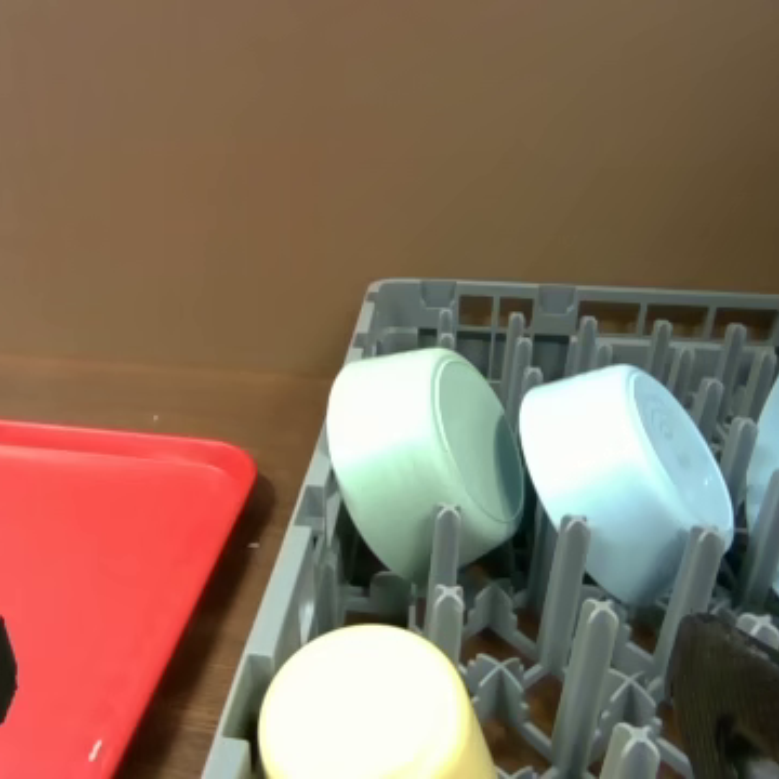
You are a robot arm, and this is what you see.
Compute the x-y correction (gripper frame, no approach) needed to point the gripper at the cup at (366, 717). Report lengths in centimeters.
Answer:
0.7 cm right; 8.4 cm down
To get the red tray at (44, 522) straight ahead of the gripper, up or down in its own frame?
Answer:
Down
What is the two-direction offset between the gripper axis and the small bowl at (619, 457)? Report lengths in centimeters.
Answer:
12.0 cm right; 8.1 cm down
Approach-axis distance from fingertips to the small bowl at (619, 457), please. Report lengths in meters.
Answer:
Around 0.190 m
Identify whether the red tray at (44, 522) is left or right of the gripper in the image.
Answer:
Left
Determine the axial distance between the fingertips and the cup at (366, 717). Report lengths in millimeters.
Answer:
Around 60 mm
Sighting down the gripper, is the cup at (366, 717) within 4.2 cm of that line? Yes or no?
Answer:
No
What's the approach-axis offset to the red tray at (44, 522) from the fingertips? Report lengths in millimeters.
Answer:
Around 290 mm
